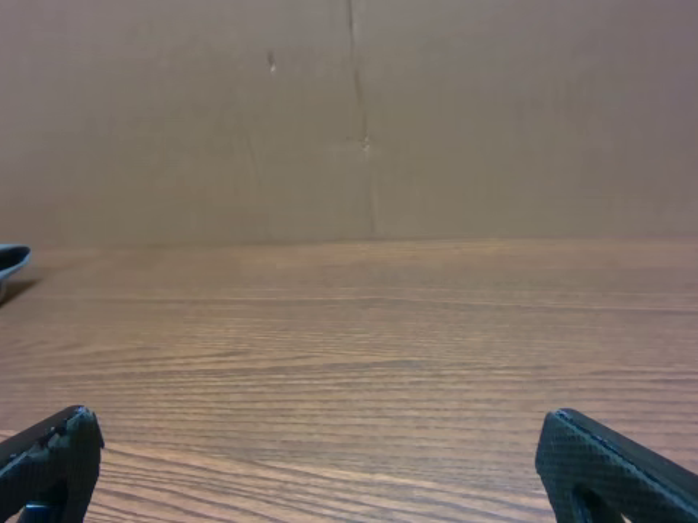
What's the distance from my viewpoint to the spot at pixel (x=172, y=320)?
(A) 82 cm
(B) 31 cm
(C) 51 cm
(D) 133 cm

C

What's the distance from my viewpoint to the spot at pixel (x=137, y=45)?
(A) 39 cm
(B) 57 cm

B

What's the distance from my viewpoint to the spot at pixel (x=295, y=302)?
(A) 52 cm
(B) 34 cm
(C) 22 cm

A

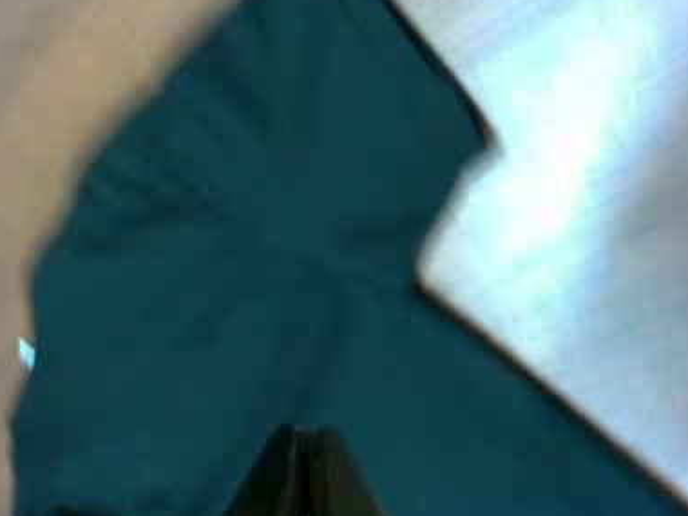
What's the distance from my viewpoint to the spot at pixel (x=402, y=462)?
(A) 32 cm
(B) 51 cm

A

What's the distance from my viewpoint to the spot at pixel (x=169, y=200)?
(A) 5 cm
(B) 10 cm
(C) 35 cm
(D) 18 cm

C

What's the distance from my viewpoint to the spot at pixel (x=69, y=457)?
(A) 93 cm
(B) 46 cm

B

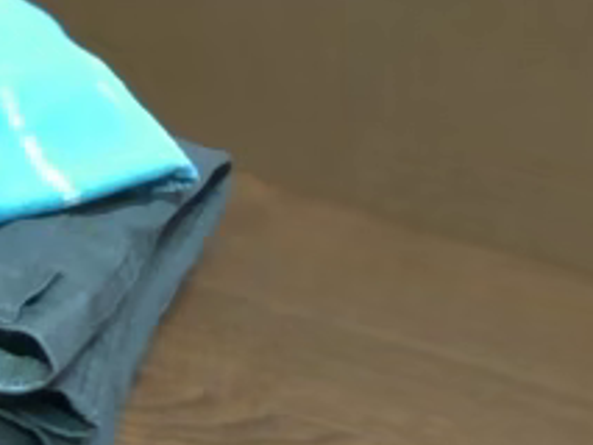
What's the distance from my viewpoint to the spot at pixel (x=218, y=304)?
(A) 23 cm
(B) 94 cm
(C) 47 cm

C

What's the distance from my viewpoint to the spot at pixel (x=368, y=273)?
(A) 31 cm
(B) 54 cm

B

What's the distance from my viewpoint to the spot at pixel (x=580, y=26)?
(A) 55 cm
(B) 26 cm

A

